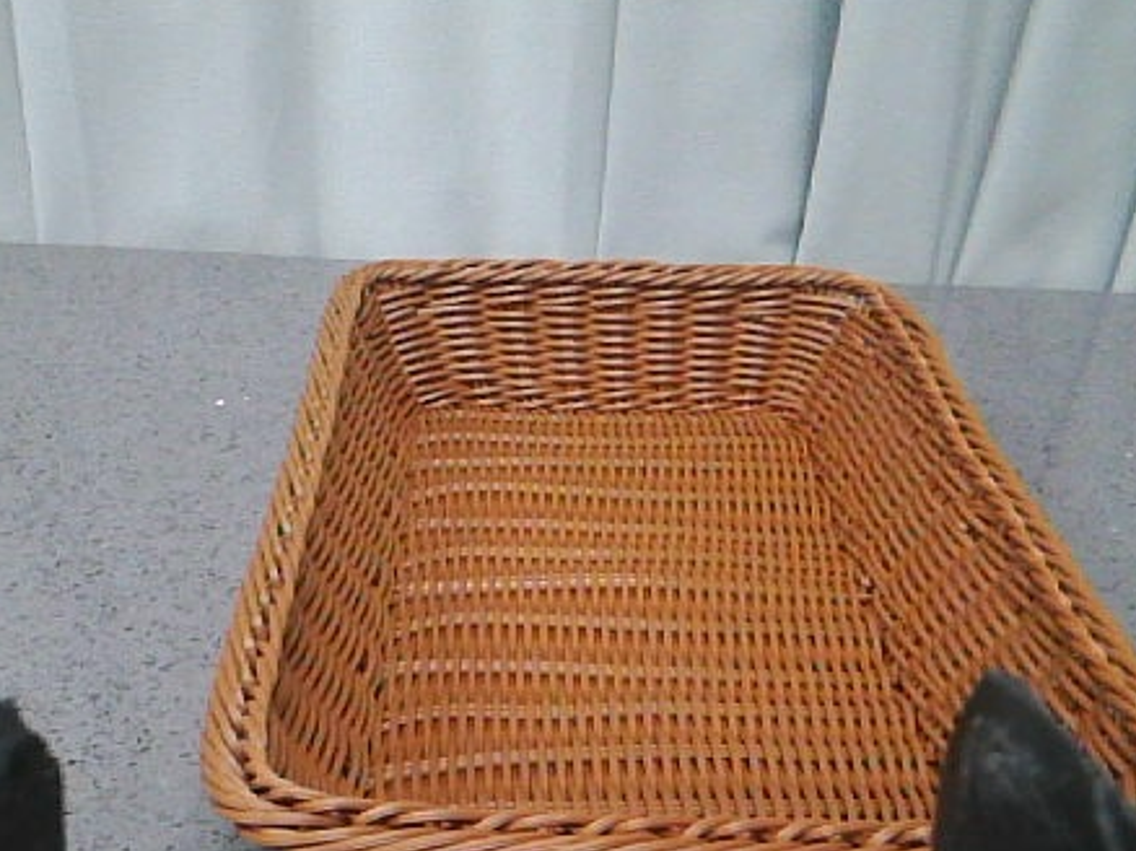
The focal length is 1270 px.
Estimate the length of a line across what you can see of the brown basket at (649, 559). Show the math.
Physical span ~ 24.2 cm
Edges: (239, 596), (1095, 596)
Apparent span = 1095 - 239 = 856 px
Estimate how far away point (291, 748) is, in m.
0.321
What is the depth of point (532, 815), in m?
0.281
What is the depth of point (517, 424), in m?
0.551
